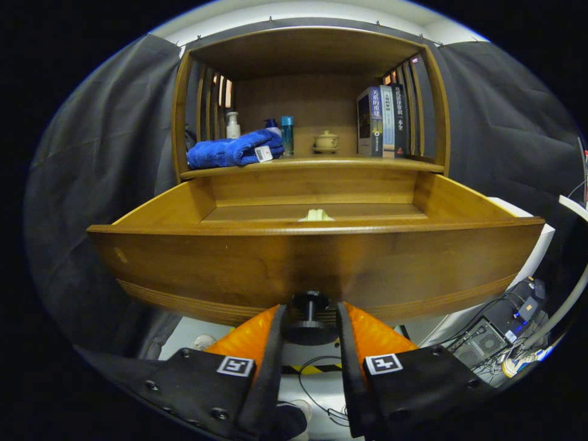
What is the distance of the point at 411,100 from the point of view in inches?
14.82

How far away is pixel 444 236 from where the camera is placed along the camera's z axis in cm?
10.7

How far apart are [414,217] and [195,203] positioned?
0.471 metres

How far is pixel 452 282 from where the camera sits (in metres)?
0.126

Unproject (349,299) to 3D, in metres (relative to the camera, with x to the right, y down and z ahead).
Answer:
(0.042, 0.070, 0.140)

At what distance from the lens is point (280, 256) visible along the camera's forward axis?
126 mm

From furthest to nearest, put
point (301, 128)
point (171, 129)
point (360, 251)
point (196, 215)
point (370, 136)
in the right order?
point (301, 128)
point (370, 136)
point (196, 215)
point (171, 129)
point (360, 251)

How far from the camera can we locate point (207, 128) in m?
0.453

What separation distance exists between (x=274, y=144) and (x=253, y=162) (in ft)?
0.316

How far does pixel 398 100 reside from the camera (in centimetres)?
40.2

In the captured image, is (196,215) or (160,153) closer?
(196,215)

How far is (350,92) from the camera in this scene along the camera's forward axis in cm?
55.8

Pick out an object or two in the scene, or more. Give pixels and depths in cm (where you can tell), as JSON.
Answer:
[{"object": "worktop", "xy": [344, 163], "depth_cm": 33.2}, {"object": "brown wooden drawer", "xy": [313, 263], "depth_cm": 12.6}, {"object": "blue bottle", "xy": [287, 135], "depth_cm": 58.0}, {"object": "folded blue towel", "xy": [234, 151], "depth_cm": 32.4}, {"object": "white pump bottle", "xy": [233, 125], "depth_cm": 55.2}, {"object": "round dark knob", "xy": [310, 310]}]

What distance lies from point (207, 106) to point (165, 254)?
0.496m

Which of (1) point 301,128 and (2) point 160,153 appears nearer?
(1) point 301,128

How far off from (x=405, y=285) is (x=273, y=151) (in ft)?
1.335

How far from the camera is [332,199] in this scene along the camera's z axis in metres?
0.465

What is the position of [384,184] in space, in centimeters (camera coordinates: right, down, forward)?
(20.7, -10.0, 42.6)
